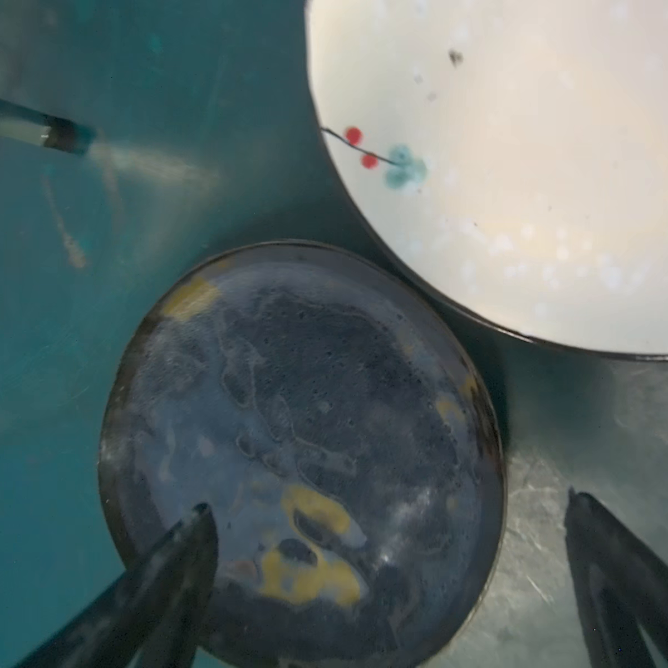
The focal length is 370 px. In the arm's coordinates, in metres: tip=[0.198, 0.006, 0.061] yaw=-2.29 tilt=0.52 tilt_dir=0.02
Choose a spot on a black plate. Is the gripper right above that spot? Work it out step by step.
Black plate: at (298, 407)
Spot straight below the gripper: (420, 444)
Error right in the image ≈ -0.052 m
Error up in the image ≈ 0.006 m
Image right, in the arm's axes = (cos(yaw), sin(yaw)) = (cos(-2.29), sin(-2.29)) = (-0.659, -0.752)
Image up, in the arm's axes = (-sin(yaw), cos(yaw)) = (0.752, -0.659)
Move = error right × image right + error up × image up = -0.052 × (-0.659, -0.752) + 0.006 × (0.752, -0.659) = (0.039, 0.035) m
Goal = tip + move = (0.198, 0.006) + (0.039, 0.035) = (0.237, 0.041) m
Distance to move = √(0.039² + 0.035²) = 0.052 m
Lined up (within 0.02 m)? 0.052 ≥ 0.02, so no
